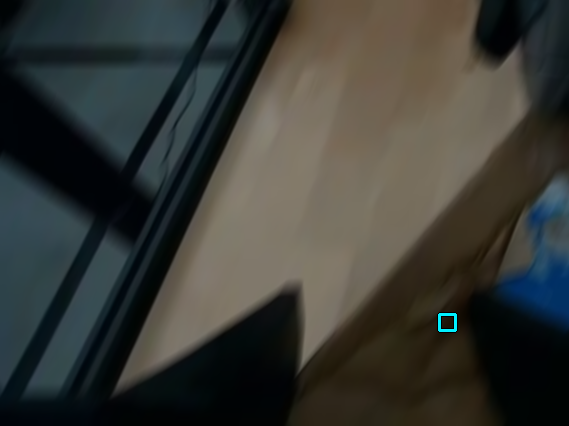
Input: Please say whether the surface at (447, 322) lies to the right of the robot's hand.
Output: Yes
